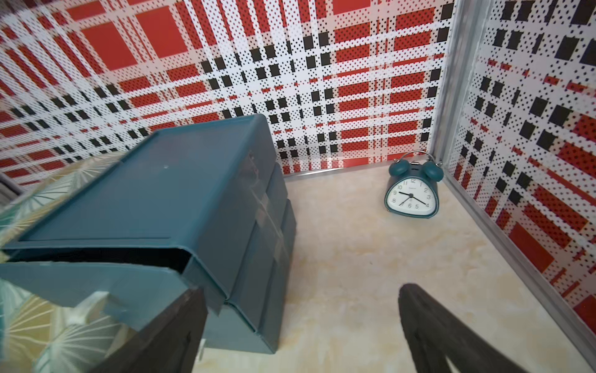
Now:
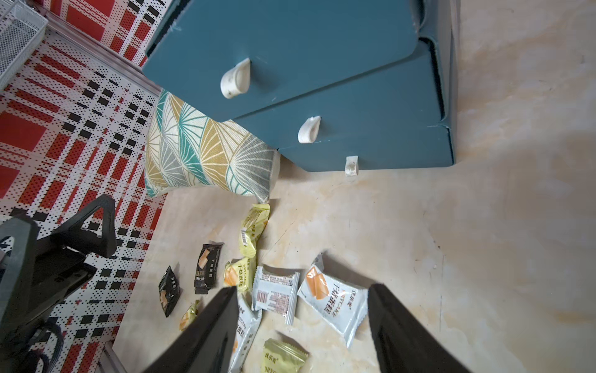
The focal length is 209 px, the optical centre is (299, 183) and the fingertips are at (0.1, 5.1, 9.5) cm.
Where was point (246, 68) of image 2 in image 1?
[102, 301]
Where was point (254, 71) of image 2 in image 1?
[112, 296]
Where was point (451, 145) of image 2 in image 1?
[268, 344]
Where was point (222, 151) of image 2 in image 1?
[49, 323]
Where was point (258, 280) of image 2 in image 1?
out of view
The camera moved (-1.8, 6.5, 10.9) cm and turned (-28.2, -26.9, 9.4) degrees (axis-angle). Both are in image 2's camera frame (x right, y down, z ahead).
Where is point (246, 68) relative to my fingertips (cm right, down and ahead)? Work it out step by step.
Match in image 1: (102, 301)
Lens distortion: small, but non-square pixels can throw off triangulation
Estimated depth: about 12.7 cm
Right of the camera: about -3.2 cm
Down from the camera: about -6.5 cm
Offset = (right, down, depth) - fingertips = (-3.2, -6.5, 12.7) - (0.1, 5.1, 9.5) = (-3.3, -11.6, 3.2) cm
If I closed now, would that point be between the fingertips? no
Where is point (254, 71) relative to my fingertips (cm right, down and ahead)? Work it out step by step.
Match in image 1: (112, 296)
Lens distortion: small, but non-square pixels can throw off triangulation
Estimated depth: about 13.7 cm
Right of the camera: about -2.9 cm
Down from the camera: about -6.8 cm
Offset = (right, down, depth) - fingertips = (-2.9, -6.8, 13.7) - (0.1, 5.1, 9.5) = (-3.0, -11.9, 4.2) cm
If I closed now, would that point be between the fingertips? no
